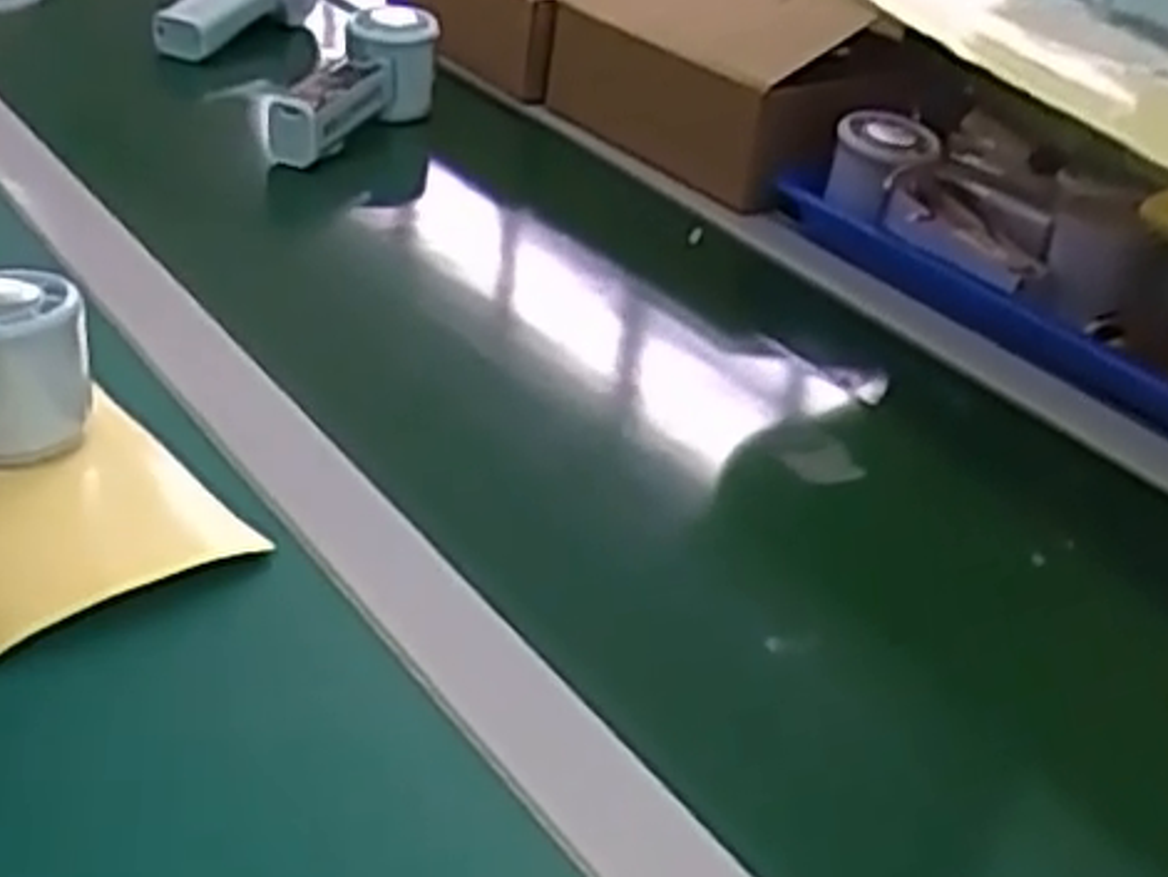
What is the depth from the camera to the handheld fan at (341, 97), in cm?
90.8
